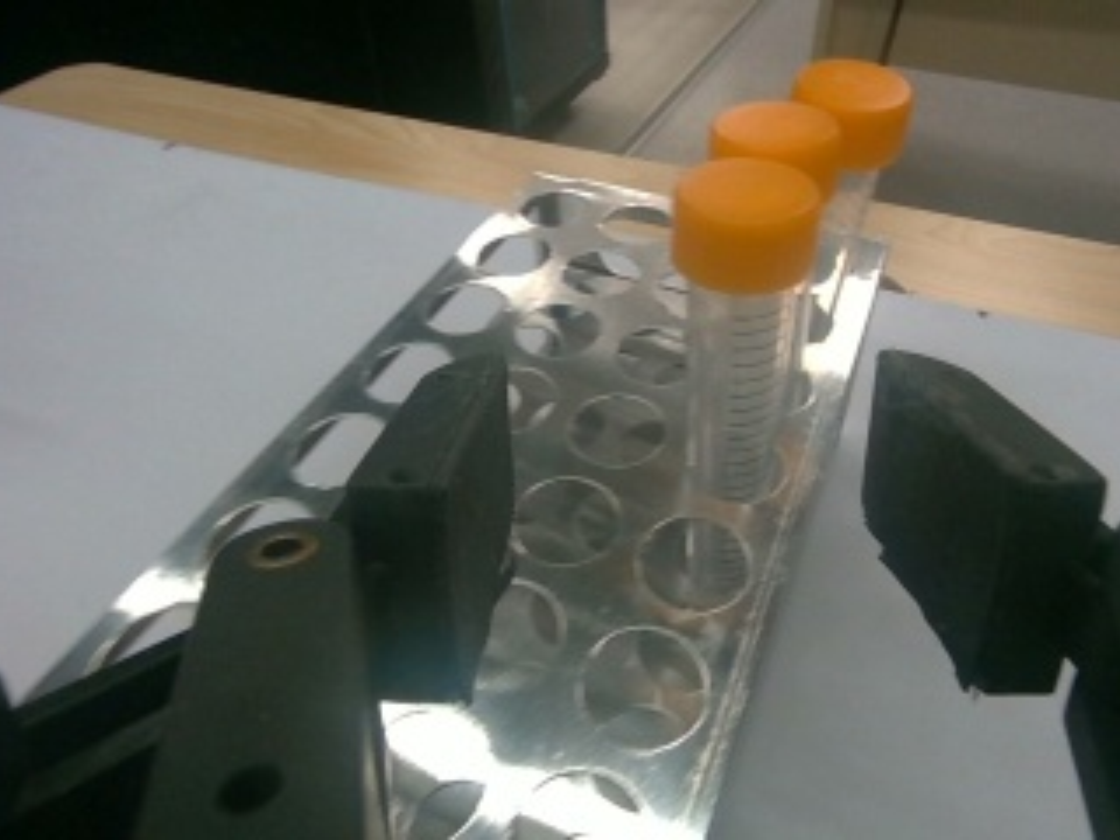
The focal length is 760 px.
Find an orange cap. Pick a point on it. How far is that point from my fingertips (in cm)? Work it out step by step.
Where the fingertips would meet: pixel (696, 464), depth ≈ 11.2 cm
Orange cap: pixel (855, 89), depth ≈ 12.9 cm
Forward = object depth - fingertip depth = 12.9 - 11.2 = 1.7 cm
Right of the fingertips ≈ 2.9 cm
Down from the fingertips ≈ -6.3 cm
Distance = sqrt(forward^2 + right^2 + down^2) = sqrt(1.7^2 + 2.9^2 + (-6.3)^2) = 7.1 cm
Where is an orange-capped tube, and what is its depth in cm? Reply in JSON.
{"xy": [747, 201], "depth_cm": 10.5}
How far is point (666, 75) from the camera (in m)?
2.122
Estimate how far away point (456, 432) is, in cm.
8.4
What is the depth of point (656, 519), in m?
0.132
